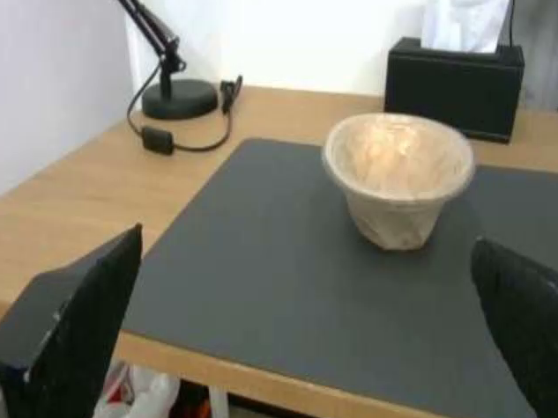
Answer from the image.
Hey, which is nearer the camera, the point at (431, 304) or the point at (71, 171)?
the point at (431, 304)
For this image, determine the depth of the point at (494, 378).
approximately 31.8 cm
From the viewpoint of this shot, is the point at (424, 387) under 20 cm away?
no
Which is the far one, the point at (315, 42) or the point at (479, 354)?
the point at (315, 42)
